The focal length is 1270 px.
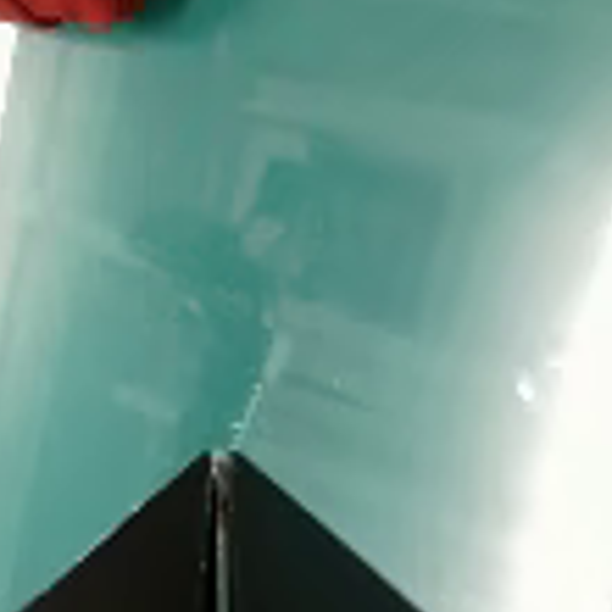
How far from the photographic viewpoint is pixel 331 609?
12.3 centimetres

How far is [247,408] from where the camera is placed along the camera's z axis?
57.4cm

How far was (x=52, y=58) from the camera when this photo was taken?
64.8 centimetres

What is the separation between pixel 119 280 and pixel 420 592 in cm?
20.9

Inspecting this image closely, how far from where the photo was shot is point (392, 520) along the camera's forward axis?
53.3cm

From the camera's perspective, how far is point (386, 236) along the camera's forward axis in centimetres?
53.7

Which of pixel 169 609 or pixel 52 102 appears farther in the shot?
pixel 52 102

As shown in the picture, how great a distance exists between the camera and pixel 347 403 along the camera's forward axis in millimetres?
545

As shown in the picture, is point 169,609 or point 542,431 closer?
point 169,609

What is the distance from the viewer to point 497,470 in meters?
0.509

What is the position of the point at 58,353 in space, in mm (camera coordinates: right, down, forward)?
(-126, 24, 640)

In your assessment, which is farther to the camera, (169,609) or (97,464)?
(97,464)

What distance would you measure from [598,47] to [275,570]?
15.50 inches

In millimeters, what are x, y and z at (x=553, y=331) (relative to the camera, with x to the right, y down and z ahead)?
(93, 9, 497)

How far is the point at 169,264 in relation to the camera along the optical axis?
60.1 centimetres

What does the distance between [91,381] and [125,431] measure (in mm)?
33

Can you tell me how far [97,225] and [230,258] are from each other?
3.38 inches

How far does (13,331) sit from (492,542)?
0.923 ft

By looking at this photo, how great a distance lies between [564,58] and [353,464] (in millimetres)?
184

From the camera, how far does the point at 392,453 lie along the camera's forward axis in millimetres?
534

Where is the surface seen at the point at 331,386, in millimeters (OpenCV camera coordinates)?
(10, 34, 550)
